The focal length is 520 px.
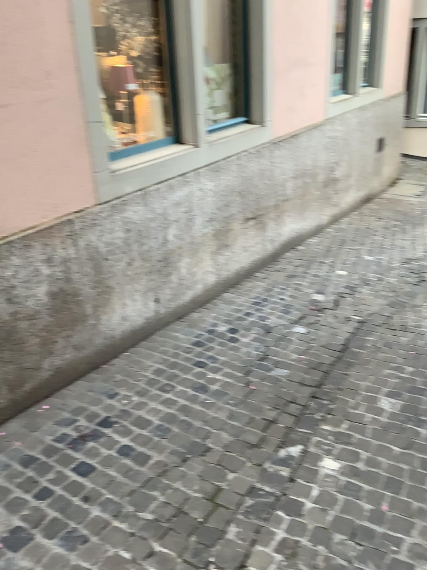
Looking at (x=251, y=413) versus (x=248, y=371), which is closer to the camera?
(x=251, y=413)

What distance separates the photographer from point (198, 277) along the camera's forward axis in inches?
151

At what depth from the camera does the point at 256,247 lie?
14.8ft

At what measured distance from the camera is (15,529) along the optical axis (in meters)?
1.99

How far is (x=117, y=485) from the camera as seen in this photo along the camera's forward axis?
223cm

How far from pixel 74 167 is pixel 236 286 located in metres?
2.00

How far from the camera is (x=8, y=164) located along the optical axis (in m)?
2.38

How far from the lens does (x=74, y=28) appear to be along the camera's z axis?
2535 mm

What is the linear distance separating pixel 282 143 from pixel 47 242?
2727 millimetres

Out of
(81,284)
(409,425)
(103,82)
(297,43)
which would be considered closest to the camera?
(409,425)

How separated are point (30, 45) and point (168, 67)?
141cm

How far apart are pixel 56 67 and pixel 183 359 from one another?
1813 millimetres

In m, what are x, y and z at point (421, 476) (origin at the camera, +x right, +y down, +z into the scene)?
(0.91, 0.84, 2.29)

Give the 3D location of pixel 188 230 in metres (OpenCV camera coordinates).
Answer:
(-0.18, -0.38, 3.64)

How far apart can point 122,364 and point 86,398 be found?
41 centimetres

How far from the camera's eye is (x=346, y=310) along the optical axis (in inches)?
160

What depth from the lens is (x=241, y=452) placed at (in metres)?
2.46

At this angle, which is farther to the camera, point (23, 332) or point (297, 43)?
point (297, 43)

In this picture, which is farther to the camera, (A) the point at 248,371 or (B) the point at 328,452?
(A) the point at 248,371

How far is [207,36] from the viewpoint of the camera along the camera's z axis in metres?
4.13

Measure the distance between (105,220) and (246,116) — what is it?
210 centimetres

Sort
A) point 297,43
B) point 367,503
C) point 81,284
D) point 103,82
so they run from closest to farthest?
1. point 367,503
2. point 81,284
3. point 103,82
4. point 297,43

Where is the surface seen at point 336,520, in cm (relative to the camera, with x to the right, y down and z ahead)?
(49, 93, 206)
